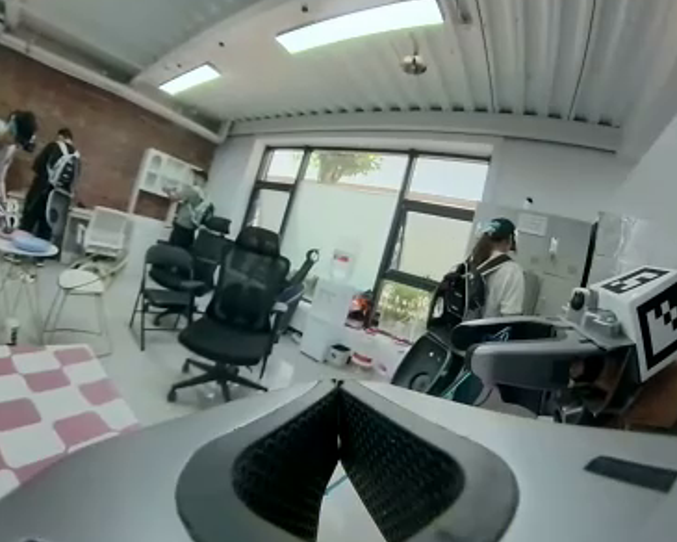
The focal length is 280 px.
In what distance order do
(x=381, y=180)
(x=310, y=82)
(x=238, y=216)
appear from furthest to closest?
(x=238, y=216)
(x=381, y=180)
(x=310, y=82)

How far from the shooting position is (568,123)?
1985 mm

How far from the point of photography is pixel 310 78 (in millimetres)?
2645

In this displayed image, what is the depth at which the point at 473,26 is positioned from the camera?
142.2cm

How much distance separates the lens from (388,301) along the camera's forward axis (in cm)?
321.6

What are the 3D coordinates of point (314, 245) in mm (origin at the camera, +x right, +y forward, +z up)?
(-326, 3748, 335)

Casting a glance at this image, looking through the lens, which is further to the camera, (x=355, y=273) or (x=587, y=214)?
(x=355, y=273)

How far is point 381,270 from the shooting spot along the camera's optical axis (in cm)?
324.3

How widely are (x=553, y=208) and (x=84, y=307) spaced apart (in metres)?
4.49

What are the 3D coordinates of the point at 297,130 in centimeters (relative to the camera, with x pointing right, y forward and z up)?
(-56.8, 355.4, 193.3)

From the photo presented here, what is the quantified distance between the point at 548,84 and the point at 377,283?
2595 millimetres

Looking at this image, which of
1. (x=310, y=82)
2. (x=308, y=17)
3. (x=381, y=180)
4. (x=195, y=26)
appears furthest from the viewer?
(x=381, y=180)

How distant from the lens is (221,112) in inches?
157.72

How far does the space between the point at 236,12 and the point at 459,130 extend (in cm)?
233.7

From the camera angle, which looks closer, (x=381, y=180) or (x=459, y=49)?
(x=459, y=49)

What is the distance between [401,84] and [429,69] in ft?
1.25

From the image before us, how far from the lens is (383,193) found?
10.920ft

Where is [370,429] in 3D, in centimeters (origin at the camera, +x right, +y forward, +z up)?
(1.1, 9.3, -5.6)

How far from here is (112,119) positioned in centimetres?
308.4

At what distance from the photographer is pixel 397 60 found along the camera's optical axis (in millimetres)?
2037

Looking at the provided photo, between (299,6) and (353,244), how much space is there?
2243 millimetres

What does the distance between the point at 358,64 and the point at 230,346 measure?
8.568ft

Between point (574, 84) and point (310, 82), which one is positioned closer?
point (574, 84)
